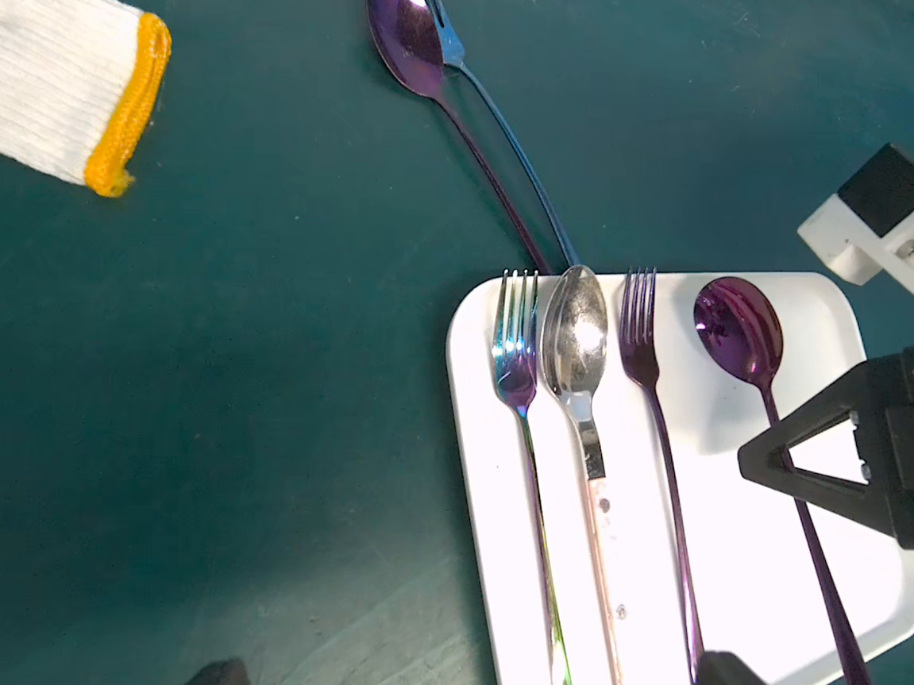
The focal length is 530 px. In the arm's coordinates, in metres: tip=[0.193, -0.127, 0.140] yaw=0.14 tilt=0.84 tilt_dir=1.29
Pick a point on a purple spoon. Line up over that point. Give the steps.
Purple spoon: at (739, 333)
Spot straight below the gripper: (338, 567)
Gap right in the image: about 0.202 m
Gap up in the image: about 0.106 m
Image right, in the arm's axes = (cos(yaw), sin(yaw)) = (cos(0.14), sin(0.14)) = (0.990, 0.140)
Image up, in the arm's axes = (-sin(yaw), cos(yaw)) = (-0.140, 0.990)
Move = gap right * image right + gap up * image up = 0.202 * (0.990, 0.140) + 0.106 * (-0.140, 0.990) = (0.185, 0.133) m
New position = tip + move = (0.193, -0.127) + (0.185, 0.133) = (0.378, 0.006) m
Length of the move = sqrt(0.185^2 + 0.133^2) = 0.228 m
Already lined up (within 0.02 m)? 0.228 >= 0.02, so no
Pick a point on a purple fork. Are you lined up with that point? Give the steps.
Purple fork: at (654, 372)
Spot straight below the gripper: (338, 567)
Gap right in the image: about 0.160 m
Gap up in the image: about 0.086 m
Image right, in the arm's axes = (cos(yaw), sin(yaw)) = (cos(0.14), sin(0.14)) = (0.990, 0.140)
Image up, in the arm's axes = (-sin(yaw), cos(yaw)) = (-0.140, 0.990)
Move = gap right * image right + gap up * image up = 0.160 * (0.990, 0.140) + 0.086 * (-0.140, 0.990) = (0.146, 0.108) m
New position = tip + move = (0.193, -0.127) + (0.146, 0.108) = (0.339, -0.019) m
Length of the move = sqrt(0.146^2 + 0.108^2) = 0.182 m
Lined up (within 0.02 m)? 0.182 >= 0.02, so no
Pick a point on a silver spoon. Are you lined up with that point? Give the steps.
Silver spoon: at (580, 348)
Spot straight below the gripper: (338, 567)
Gap right in the image: about 0.102 m
Gap up in the image: about 0.089 m
Image right, in the arm's axes = (cos(yaw), sin(yaw)) = (cos(0.14), sin(0.14)) = (0.990, 0.140)
Image up, in the arm's axes = (-sin(yaw), cos(yaw)) = (-0.140, 0.990)
Move = gap right * image right + gap up * image up = 0.102 * (0.990, 0.140) + 0.089 * (-0.140, 0.990) = (0.089, 0.102) m
New position = tip + move = (0.193, -0.127) + (0.089, 0.102) = (0.282, -0.025) m
Length of the move = sqrt(0.089^2 + 0.102^2) = 0.135 m
Lined up (within 0.02 m)? 0.135 >= 0.02, so no
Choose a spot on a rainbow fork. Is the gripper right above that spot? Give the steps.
Rainbow fork: at (527, 439)
Spot straight below the gripper: (338, 567)
Gap right in the image: about 0.082 m
Gap up in the image: about 0.049 m
Image right, in the arm's axes = (cos(yaw), sin(yaw)) = (cos(0.14), sin(0.14)) = (0.990, 0.140)
Image up, in the arm's axes = (-sin(yaw), cos(yaw)) = (-0.140, 0.990)
Move = gap right * image right + gap up * image up = 0.082 * (0.990, 0.140) + 0.049 * (-0.140, 0.990) = (0.074, 0.060) m
New position = tip + move = (0.193, -0.127) + (0.074, 0.060) = (0.267, -0.067) m
Length of the move = sqrt(0.074^2 + 0.060^2) = 0.095 m
Lined up (within 0.02 m)? 0.095 >= 0.02, so no
